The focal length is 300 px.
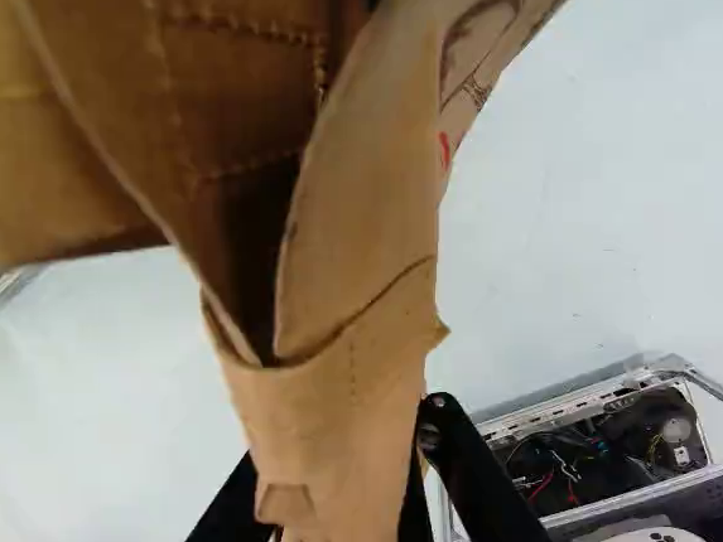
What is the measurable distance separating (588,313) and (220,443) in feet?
3.504

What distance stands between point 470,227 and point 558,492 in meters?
0.572

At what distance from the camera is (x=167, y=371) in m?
0.903

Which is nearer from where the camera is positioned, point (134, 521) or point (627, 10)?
point (627, 10)

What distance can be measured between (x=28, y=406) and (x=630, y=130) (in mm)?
1917

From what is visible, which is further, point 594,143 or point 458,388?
point 458,388

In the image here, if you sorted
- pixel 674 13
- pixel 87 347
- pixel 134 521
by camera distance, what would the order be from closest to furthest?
pixel 674 13
pixel 87 347
pixel 134 521

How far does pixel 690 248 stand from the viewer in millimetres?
602

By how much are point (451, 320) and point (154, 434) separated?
98.4cm

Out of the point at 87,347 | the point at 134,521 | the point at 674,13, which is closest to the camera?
the point at 674,13

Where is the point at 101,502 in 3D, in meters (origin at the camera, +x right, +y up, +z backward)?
(-0.935, -0.834, -1.079)

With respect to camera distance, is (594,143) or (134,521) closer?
(594,143)

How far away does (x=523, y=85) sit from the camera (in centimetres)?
60.8

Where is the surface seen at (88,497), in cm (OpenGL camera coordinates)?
(-98.9, -82.2, -108.7)

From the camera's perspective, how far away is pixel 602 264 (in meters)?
0.642

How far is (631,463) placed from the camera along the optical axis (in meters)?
0.555

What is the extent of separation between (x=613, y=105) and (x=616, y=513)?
0.721 metres

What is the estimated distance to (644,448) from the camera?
0.552 metres

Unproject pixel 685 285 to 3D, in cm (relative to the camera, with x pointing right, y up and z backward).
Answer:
(70.3, -3.1, -61.5)

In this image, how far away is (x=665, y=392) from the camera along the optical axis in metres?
0.565

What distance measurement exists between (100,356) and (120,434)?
27.6 cm

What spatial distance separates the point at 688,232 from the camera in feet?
1.962

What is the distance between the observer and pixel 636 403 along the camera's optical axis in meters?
0.579
